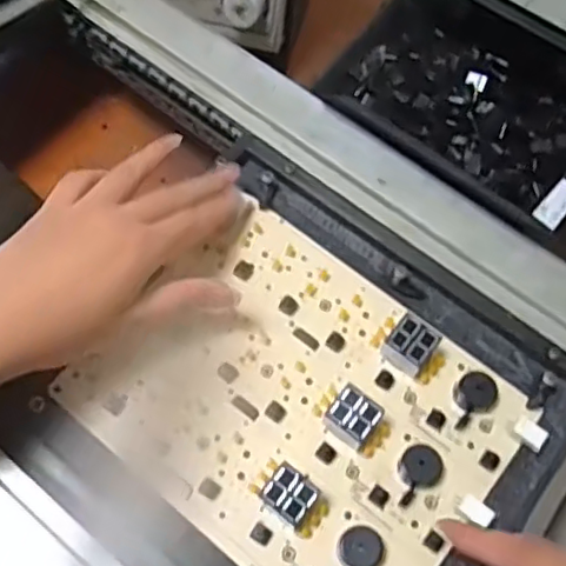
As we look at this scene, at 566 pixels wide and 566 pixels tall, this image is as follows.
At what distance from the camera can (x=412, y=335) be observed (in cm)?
39.0

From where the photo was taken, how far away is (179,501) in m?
0.363

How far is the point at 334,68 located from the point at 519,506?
1.029ft

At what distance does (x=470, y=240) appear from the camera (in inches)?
16.66

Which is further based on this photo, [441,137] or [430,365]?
[441,137]

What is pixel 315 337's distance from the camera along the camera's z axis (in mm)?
407

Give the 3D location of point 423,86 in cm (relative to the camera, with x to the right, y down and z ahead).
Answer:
(9.7, -13.5, 49.8)

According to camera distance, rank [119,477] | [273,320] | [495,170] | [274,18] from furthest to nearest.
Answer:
[274,18] → [495,170] → [273,320] → [119,477]

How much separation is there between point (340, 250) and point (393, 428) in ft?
0.369

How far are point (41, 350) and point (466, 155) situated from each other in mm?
306

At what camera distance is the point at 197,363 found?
0.399m

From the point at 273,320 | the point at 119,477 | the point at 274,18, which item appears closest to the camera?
the point at 119,477

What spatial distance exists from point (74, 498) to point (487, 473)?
21.4 centimetres

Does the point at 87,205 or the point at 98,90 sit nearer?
the point at 87,205

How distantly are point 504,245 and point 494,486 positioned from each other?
0.138 m

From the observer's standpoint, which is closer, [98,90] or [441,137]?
[441,137]

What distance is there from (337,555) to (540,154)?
0.994 feet

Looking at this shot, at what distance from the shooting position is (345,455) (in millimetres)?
378

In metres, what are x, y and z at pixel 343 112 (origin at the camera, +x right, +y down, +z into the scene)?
(0.039, -0.110, 0.465)

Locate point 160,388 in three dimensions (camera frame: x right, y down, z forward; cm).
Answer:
(-6.7, 5.8, 39.1)

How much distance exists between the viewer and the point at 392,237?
43.2 centimetres

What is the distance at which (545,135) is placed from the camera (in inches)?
19.61

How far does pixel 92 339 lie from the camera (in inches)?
13.51
